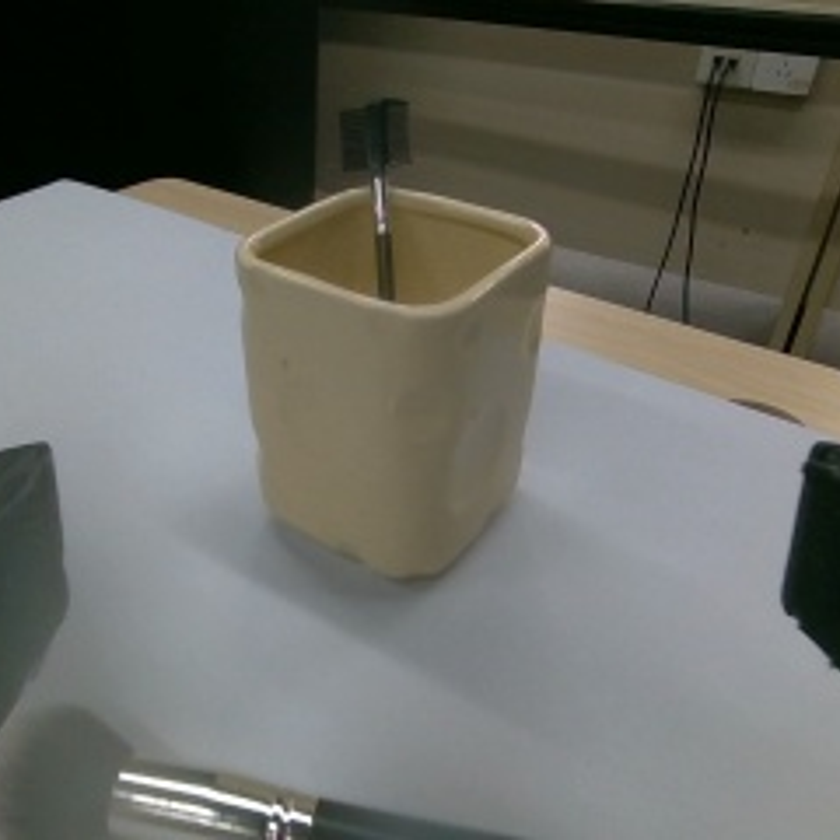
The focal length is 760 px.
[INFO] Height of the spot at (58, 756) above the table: 0.0 in
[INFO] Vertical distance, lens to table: 7.9 in
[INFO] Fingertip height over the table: 5.1 in
